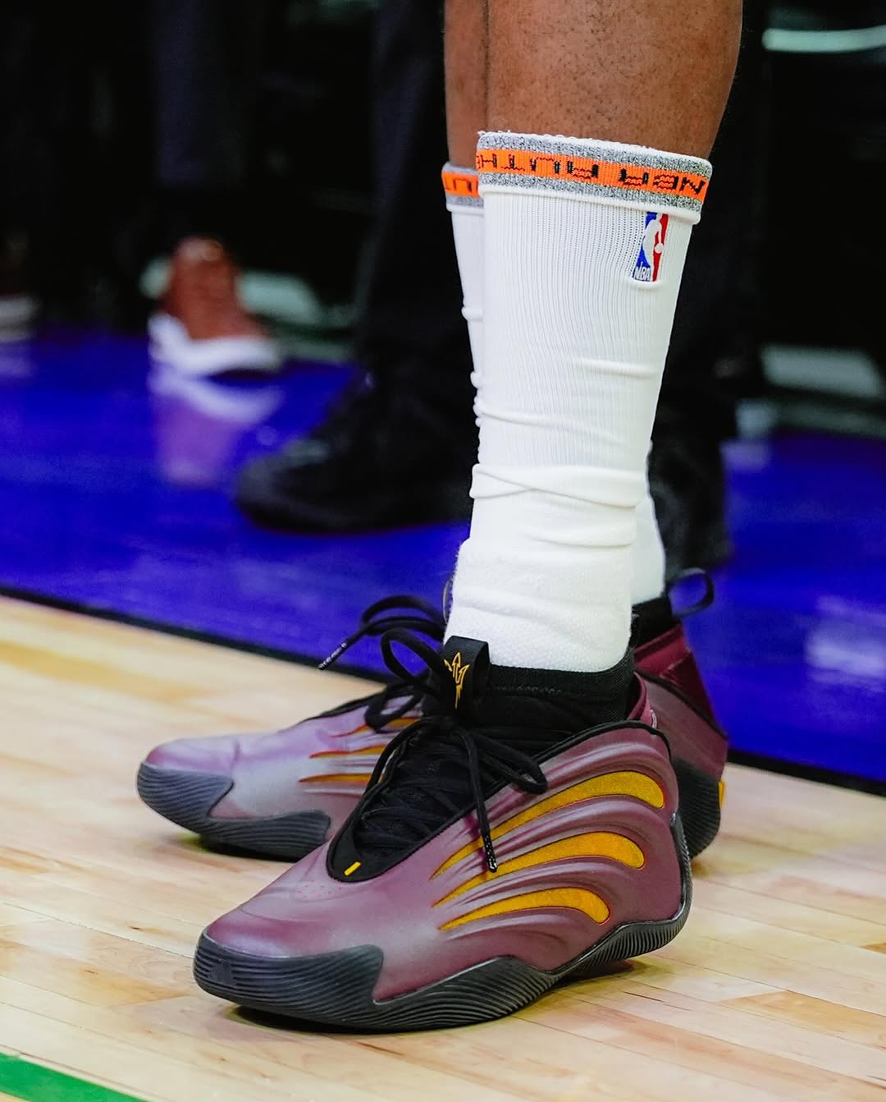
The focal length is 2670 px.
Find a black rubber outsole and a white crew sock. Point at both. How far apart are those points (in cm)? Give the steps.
Black rubber outsole: at (427, 1005), depth ≈ 130.1 cm
White crew sock: at (567, 389), depth ≈ 134.3 cm
Difference across the image ≈ 31.1 cm
Depth difference = 134.3 - 130.1 = 4.2 cm
Total distance = sqrt(difference across the image^2 + depth difference^2) = sqrt(31.1^2 + 4.2^2) = 31.4 cm
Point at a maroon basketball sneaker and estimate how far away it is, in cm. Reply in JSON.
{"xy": [353, 736], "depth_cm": 154.8}
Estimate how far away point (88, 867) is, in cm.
149.4
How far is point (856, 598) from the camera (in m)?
2.271
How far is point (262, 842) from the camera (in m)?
1.531
